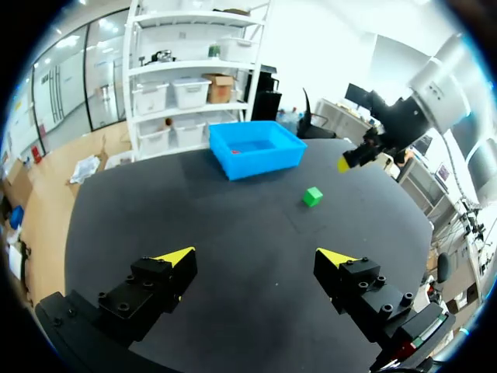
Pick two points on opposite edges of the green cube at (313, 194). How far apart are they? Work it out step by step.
Actual span ≈ 4.9 cm
Endpoints: (304, 204), (319, 189)
Span in pixels = sqrt((319 - 304)^2 + (204 - 189)^2) = 21 px
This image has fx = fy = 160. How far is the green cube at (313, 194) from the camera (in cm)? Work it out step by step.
Depth = focal length * actual span / span in pixels = 160 * 4.9 / 21 = 37.3 cm
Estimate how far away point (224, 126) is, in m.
0.435
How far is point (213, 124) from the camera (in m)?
0.424
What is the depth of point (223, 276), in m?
0.222
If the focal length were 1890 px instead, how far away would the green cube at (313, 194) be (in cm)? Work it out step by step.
Depth = focal length * actual span / span in pixels = 1890 * 4.9 / 21 = 441.0 cm
